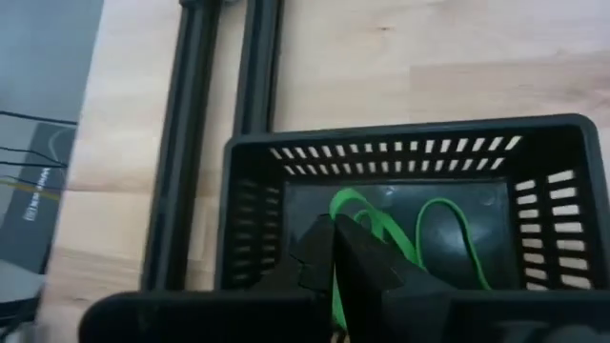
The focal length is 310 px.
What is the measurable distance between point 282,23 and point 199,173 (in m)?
0.126

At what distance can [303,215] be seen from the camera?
0.636 feet

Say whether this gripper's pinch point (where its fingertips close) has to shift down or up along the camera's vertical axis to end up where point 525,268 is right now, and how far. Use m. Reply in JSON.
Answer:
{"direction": "down", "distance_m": 0.027}

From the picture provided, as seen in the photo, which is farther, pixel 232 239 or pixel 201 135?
pixel 201 135

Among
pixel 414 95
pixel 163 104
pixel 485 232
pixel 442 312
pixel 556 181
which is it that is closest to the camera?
pixel 442 312

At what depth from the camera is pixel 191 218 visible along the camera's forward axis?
0.211m

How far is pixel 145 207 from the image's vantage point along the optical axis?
23.3 cm

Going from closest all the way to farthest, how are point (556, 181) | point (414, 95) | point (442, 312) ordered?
point (442, 312)
point (556, 181)
point (414, 95)

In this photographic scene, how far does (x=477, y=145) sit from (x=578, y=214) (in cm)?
4.9

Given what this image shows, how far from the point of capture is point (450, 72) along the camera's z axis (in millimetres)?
187

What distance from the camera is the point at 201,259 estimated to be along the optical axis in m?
0.209

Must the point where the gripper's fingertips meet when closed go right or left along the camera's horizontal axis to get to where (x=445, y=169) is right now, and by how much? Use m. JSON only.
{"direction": "right", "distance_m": 0.064}

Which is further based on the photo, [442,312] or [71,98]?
[71,98]

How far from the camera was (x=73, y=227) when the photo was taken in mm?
249

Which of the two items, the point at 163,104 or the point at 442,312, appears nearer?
the point at 442,312

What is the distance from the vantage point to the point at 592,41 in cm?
16.8

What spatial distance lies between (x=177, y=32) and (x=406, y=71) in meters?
0.169

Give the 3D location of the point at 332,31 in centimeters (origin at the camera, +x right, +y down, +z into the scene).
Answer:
(1.8, -10.0, 21.5)

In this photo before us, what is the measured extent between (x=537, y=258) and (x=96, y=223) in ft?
0.960

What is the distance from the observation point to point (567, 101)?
0.166 metres

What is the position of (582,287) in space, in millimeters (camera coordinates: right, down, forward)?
(108, 44, 120)

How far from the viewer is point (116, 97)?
261 millimetres

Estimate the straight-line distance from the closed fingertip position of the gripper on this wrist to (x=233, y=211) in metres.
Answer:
0.067

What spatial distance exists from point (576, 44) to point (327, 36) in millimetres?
145

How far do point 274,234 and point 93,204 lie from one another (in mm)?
163

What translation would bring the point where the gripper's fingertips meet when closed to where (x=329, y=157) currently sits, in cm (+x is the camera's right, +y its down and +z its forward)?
(0.2, -2.8, 5.6)

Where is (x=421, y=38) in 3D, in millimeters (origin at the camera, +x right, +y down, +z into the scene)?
(73, -87, 196)
